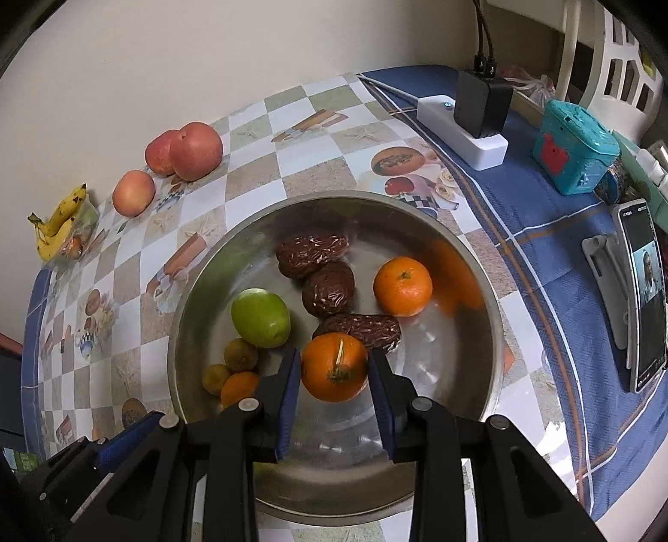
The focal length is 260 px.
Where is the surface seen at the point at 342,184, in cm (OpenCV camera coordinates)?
(0.8, -8.1, 23.6)

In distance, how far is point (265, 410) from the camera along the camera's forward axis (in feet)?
0.243

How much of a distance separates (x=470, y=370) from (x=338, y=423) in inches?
3.69

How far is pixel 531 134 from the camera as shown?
24.1 centimetres

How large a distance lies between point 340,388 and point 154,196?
15.87 inches

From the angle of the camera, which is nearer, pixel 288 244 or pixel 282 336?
pixel 282 336

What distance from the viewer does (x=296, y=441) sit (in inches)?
6.08

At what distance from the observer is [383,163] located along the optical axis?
236mm

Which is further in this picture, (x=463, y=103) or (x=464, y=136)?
(x=464, y=136)

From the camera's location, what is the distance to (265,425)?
0.224 feet

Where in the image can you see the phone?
(643, 288)

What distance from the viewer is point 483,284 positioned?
14.5 centimetres

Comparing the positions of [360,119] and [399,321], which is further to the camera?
[360,119]

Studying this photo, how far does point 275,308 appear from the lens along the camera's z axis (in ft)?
0.556

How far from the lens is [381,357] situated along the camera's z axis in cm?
11.0

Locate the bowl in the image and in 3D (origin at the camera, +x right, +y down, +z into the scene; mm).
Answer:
[461,336], at (84, 42, 156)

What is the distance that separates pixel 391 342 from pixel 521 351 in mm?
100

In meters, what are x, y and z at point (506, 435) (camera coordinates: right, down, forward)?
(0.053, 0.049, 0.056)

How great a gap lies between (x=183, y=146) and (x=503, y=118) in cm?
35.9
